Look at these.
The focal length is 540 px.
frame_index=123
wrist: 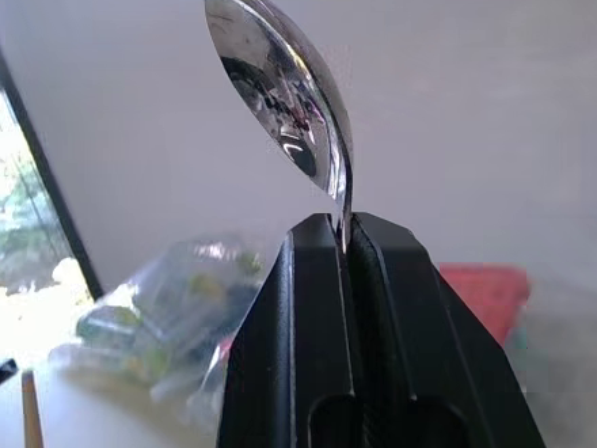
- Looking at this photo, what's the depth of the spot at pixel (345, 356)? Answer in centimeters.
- Approx. 6.4 cm
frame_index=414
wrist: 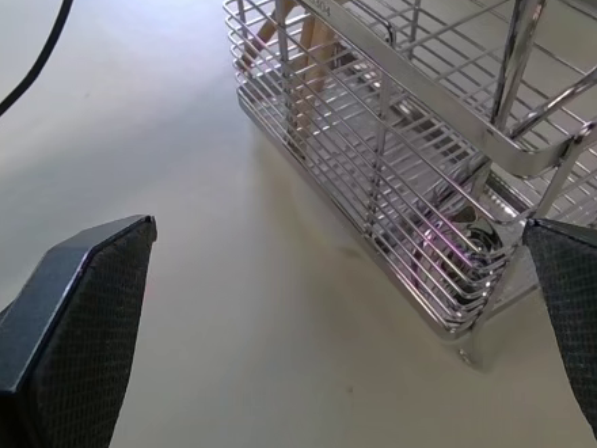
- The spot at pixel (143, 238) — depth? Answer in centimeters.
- Approx. 9.5 cm
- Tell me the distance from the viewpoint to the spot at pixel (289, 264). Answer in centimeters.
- Approx. 29.5 cm
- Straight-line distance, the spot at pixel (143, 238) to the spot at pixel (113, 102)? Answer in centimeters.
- Approx. 31.1 cm
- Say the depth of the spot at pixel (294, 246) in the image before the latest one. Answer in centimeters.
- Approx. 8.1 cm
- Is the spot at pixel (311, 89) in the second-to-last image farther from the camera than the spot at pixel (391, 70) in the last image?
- No
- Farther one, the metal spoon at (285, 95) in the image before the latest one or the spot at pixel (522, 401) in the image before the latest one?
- The metal spoon at (285, 95) in the image before the latest one
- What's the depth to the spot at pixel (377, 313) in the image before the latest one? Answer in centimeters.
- Approx. 7.1 cm
